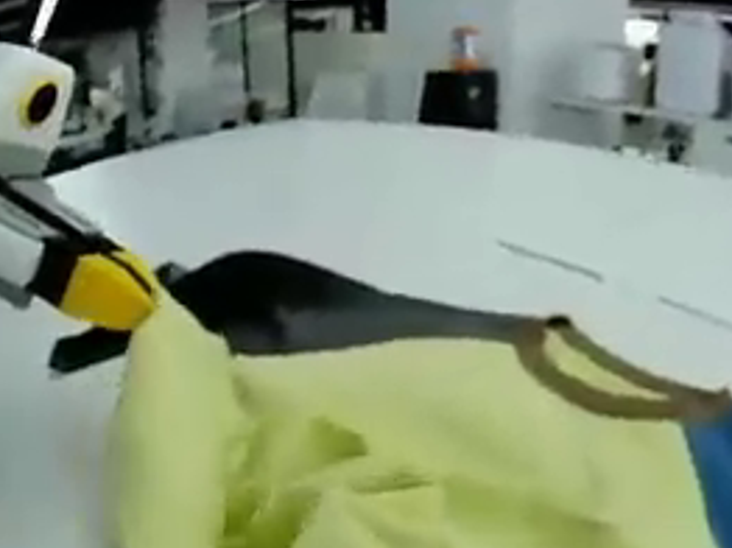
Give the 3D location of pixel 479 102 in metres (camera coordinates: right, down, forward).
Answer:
(0.521, -0.857, 2.793)

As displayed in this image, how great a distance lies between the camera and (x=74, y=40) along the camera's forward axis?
5155 millimetres

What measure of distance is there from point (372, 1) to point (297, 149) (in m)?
2.759

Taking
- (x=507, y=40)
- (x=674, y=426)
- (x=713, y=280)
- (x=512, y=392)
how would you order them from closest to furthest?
(x=674, y=426), (x=512, y=392), (x=713, y=280), (x=507, y=40)

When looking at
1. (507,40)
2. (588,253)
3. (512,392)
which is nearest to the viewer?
(512,392)

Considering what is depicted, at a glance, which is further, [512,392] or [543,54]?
[543,54]

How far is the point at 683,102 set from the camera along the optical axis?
218.4 cm

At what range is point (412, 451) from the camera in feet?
0.805

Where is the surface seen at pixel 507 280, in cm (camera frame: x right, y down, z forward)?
(11.0, 0.5, 45.7)

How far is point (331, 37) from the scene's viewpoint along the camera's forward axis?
5.673 m

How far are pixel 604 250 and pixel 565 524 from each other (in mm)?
384

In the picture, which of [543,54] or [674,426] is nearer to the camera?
[674,426]

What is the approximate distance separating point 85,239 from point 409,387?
186mm

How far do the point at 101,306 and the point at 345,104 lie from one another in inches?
97.10

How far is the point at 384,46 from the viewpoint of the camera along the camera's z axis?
137.09 inches

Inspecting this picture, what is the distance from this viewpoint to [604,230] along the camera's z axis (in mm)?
579

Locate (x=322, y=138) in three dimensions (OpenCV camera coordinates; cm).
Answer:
(-11.1, -33.3, 142.6)

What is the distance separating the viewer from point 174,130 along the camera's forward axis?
18.638 feet

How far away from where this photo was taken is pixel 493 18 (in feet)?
9.132

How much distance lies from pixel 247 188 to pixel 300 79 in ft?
18.097

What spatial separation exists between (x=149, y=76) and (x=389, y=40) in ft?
10.330

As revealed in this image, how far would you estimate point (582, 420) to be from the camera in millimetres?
265

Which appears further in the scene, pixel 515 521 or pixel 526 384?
pixel 526 384
